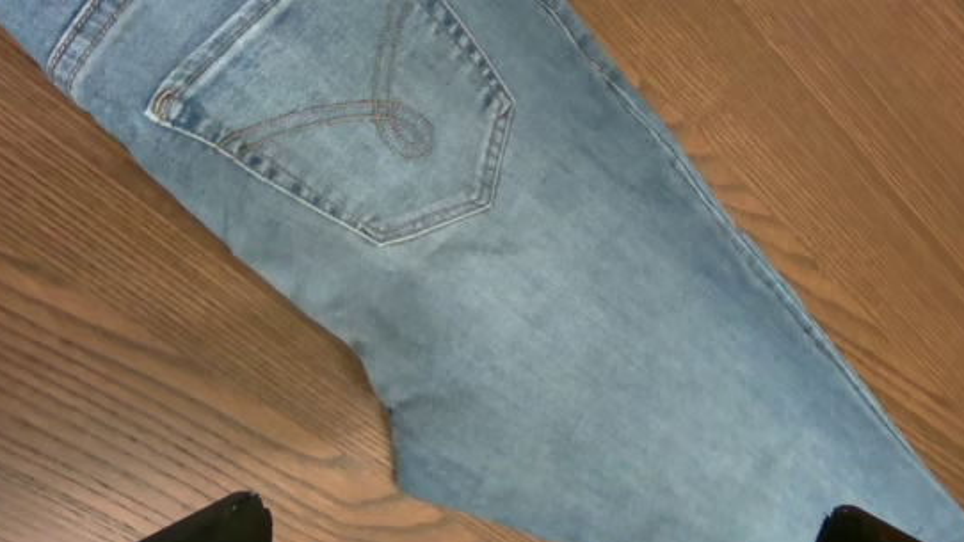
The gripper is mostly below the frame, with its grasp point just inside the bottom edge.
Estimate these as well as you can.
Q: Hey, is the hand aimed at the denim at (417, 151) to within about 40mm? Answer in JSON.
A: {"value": false}
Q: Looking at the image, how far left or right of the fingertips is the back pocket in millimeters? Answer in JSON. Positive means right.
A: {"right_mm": -106}
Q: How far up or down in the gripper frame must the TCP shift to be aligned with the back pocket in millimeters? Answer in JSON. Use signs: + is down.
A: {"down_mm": -47}
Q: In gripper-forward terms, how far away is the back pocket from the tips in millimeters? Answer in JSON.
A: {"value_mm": 250}
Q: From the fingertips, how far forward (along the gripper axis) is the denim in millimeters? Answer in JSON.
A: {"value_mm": 252}
